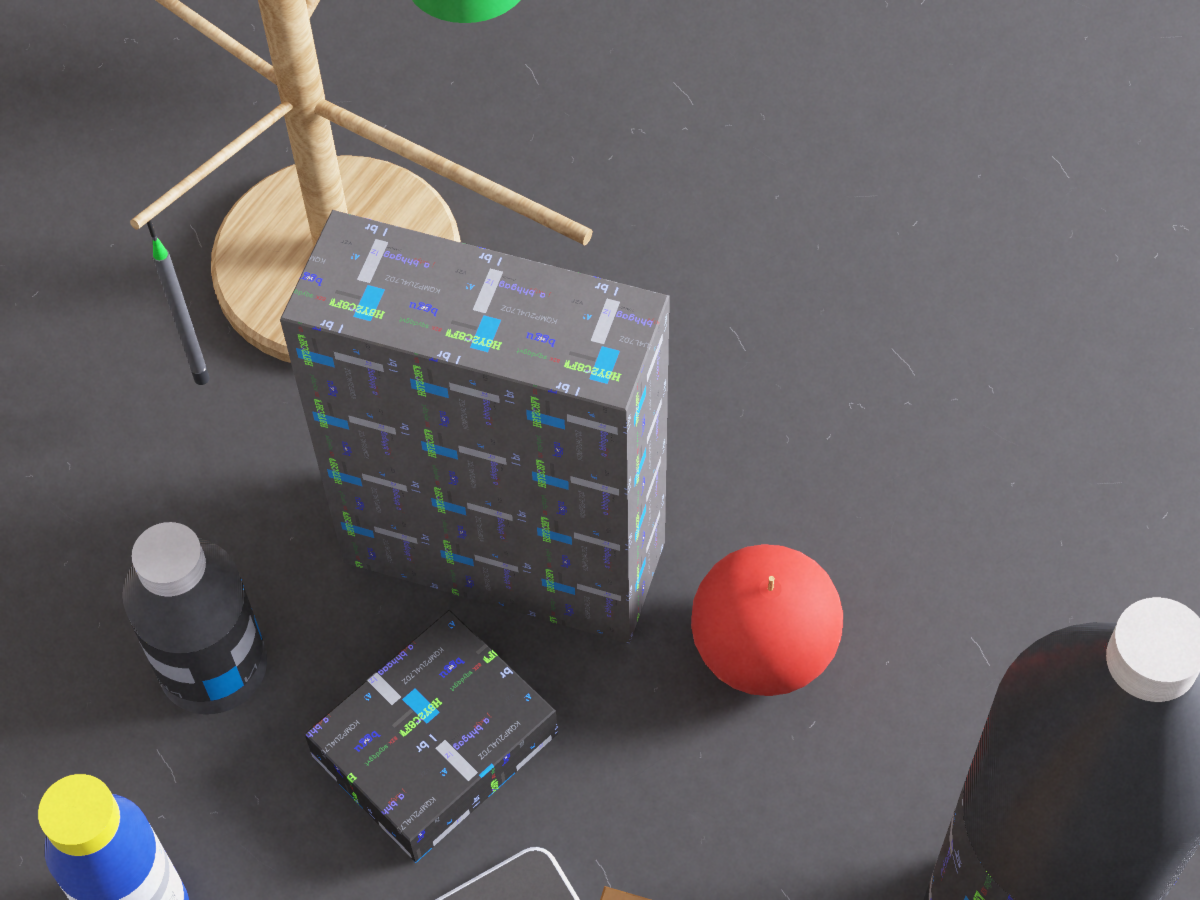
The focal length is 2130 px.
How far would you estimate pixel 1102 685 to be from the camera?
0.708 m

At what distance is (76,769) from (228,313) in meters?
0.256

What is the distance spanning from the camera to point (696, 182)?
3.850 feet

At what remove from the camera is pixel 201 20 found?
40.33 inches

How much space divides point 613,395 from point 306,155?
279mm

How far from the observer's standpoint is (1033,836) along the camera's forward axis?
0.754 metres

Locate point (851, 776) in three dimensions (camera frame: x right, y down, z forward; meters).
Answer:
(0.118, 0.153, 0.997)

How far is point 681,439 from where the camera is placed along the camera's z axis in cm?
109.1

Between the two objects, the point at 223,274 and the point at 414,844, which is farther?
the point at 223,274

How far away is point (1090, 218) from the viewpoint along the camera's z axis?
45.53 inches

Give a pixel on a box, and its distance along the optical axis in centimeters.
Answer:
(485, 421), 88.9 centimeters

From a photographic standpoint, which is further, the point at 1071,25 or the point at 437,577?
the point at 1071,25

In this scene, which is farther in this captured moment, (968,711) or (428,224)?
(428,224)

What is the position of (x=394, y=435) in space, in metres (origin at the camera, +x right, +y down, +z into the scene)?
(-0.089, -0.006, 0.925)

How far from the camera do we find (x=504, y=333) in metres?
0.864

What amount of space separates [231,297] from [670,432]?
24.3cm

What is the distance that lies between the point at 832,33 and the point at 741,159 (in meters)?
0.106

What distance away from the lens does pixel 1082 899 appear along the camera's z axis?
77.9 cm
